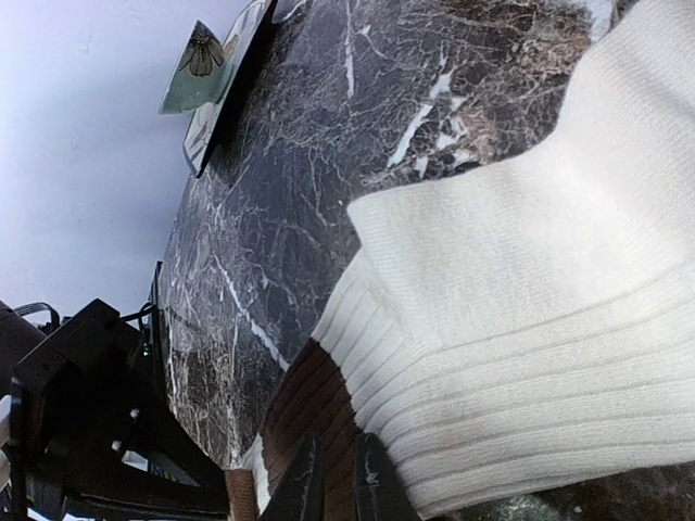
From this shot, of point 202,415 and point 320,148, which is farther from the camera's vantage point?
point 202,415

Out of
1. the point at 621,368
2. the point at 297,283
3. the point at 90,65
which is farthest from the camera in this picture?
the point at 90,65

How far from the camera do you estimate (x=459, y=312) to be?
9.2 centimetres

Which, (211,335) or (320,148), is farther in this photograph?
(211,335)

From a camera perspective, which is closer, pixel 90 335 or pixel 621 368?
pixel 621 368

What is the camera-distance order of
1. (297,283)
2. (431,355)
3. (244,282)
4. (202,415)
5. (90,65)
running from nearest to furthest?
(431,355) < (297,283) < (244,282) < (202,415) < (90,65)

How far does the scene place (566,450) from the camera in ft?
0.201

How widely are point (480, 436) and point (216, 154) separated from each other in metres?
0.358

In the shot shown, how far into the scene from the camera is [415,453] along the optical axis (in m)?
0.087

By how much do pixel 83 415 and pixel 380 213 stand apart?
5.30 inches

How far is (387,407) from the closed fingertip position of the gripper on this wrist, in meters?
0.019

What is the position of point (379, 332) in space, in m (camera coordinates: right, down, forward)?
(0.013, 0.021, 0.110)

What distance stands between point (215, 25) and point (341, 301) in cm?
50.0

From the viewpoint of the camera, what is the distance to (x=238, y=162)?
28.6cm

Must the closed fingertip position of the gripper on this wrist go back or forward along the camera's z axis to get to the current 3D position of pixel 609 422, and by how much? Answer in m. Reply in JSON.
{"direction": "back", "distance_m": 0.038}

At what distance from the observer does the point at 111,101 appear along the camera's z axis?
0.430 m

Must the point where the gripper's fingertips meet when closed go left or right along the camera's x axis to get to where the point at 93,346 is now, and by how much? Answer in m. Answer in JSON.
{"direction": "left", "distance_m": 0.094}

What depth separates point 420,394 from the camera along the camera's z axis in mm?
93

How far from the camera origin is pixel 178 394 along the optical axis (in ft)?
1.018

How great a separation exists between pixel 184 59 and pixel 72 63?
0.781 feet

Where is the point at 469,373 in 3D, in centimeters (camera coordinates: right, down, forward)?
(3.3, 2.8, 8.6)

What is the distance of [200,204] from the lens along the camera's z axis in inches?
14.54

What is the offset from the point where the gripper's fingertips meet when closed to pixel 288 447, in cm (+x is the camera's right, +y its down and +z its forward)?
(-1.9, 2.0, 3.7)

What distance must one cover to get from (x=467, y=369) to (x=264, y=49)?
1.135ft

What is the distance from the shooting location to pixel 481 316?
8.8cm

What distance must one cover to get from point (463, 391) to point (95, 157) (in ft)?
1.869

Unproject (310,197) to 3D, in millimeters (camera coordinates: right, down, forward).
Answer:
(-12, -30, 170)
